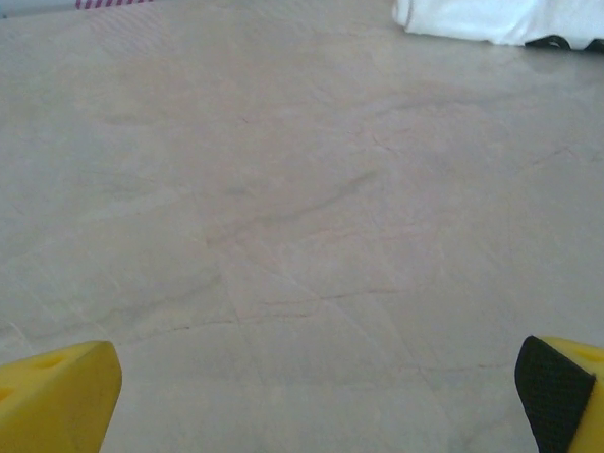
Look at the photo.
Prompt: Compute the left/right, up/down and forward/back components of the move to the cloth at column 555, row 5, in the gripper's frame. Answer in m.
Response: It's 0.145 metres right, 0.078 metres up and 0.203 metres forward in the gripper's frame.

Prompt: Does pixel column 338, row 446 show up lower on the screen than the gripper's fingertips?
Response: Yes.

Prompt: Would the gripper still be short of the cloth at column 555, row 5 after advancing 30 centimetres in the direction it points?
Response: no

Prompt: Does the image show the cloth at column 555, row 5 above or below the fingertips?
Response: In the image, the cloth at column 555, row 5 is above the fingertips.

